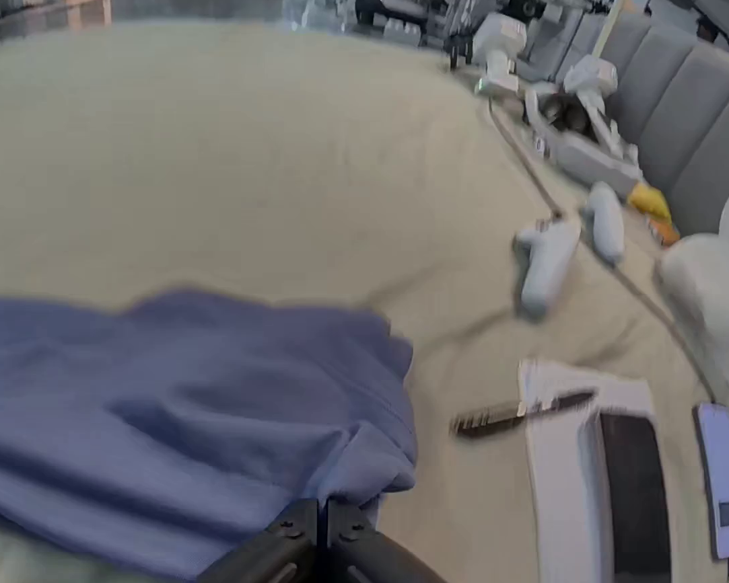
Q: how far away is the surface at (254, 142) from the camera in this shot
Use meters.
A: 0.379
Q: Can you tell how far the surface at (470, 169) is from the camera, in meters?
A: 0.449
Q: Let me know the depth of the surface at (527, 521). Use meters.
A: 0.188
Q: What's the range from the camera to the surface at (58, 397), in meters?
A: 0.142
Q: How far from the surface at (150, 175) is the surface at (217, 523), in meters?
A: 0.308
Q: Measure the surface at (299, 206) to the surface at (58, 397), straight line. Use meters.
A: 0.237
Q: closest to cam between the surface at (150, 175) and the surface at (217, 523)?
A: surface at (217, 523)
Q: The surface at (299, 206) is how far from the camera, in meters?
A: 0.321
